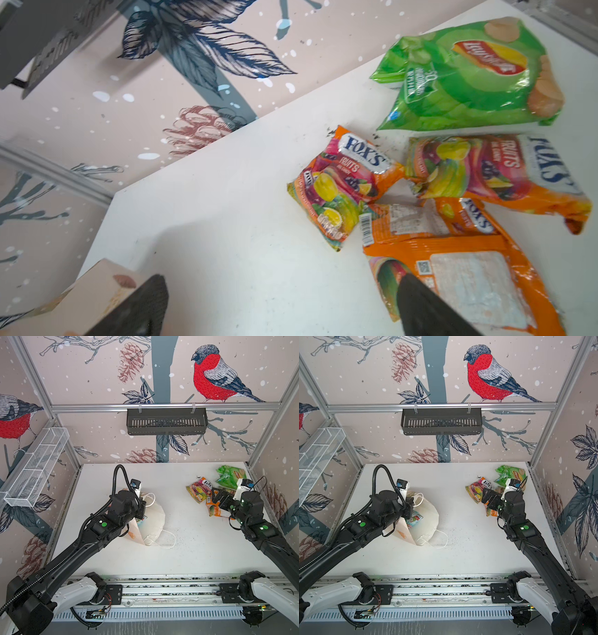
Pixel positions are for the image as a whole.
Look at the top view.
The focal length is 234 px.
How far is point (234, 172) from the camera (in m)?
0.530
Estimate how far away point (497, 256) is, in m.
0.214
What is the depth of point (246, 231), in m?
0.421
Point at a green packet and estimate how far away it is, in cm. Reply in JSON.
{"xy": [469, 73], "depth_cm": 26.0}
